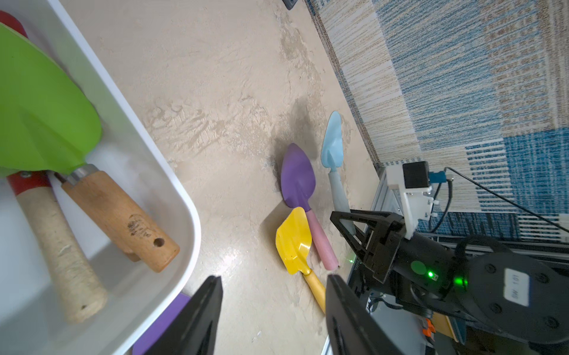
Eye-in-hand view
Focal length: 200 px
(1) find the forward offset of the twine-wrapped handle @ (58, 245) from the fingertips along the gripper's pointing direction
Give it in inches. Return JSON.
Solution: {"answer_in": 1.3}
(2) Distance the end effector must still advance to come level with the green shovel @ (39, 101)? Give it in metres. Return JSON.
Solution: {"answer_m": 0.083}
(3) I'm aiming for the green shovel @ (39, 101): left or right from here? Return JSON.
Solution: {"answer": "left"}
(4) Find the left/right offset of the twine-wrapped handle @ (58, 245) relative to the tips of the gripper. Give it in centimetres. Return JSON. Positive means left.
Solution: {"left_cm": 14.3}
